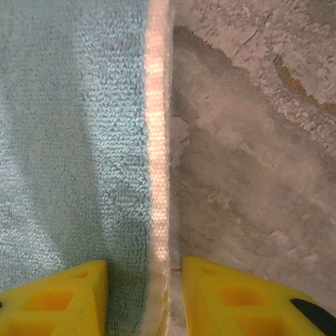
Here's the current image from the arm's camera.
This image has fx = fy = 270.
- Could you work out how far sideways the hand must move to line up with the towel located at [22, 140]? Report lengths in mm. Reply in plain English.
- The sideways correction needed to align the end effector with the towel located at [22, 140] is 43mm left.
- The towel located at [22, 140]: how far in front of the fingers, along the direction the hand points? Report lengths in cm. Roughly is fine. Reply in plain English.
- Ignoring sideways offset, the towel located at [22, 140] is ahead of the fingertips along the approach axis by 2cm.
